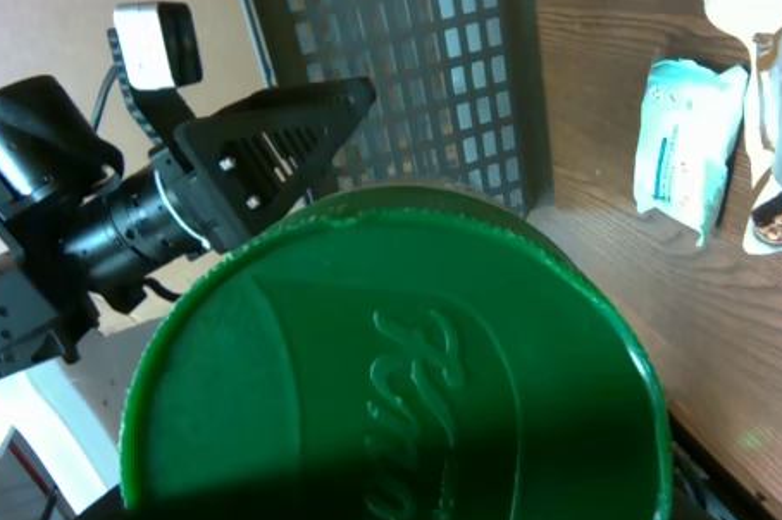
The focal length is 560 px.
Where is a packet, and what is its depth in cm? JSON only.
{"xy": [695, 97], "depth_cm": 35.5}
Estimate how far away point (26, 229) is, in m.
0.316
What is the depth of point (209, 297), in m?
0.063
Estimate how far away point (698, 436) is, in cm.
49.9
